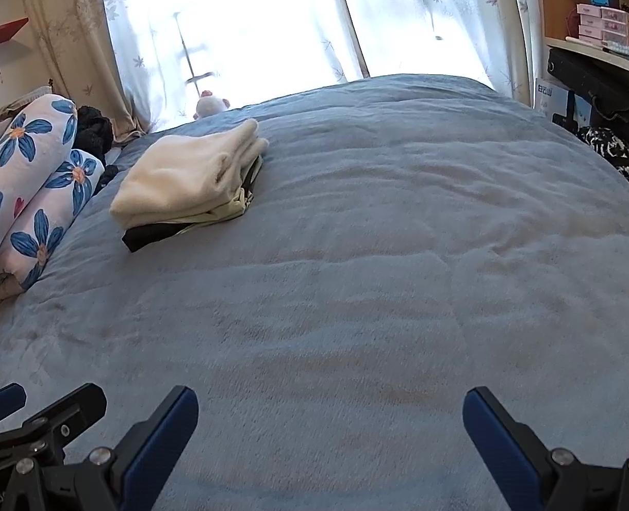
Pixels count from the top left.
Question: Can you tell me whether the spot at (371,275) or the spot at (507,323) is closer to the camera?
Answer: The spot at (371,275) and the spot at (507,323) differ in depth, and the closer of them is the spot at (507,323).

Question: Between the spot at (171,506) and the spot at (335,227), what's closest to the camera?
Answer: Between the spot at (171,506) and the spot at (335,227), the lens is nearest to the spot at (171,506).

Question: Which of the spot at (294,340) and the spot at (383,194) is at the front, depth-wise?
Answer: Comparing how far the spot at (294,340) and the spot at (383,194) are from the camera, the nearer is the spot at (294,340).

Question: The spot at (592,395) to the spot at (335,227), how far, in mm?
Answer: A string stretched from the spot at (592,395) to the spot at (335,227) would measure 370mm.

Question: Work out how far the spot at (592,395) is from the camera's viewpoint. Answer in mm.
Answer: The camera is separated from the spot at (592,395) by 176mm.

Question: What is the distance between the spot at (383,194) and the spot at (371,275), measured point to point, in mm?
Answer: A string stretched from the spot at (383,194) to the spot at (371,275) would measure 183mm.

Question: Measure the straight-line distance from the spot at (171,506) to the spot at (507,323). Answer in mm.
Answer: The straight-line distance between the spot at (171,506) and the spot at (507,323) is 349mm.

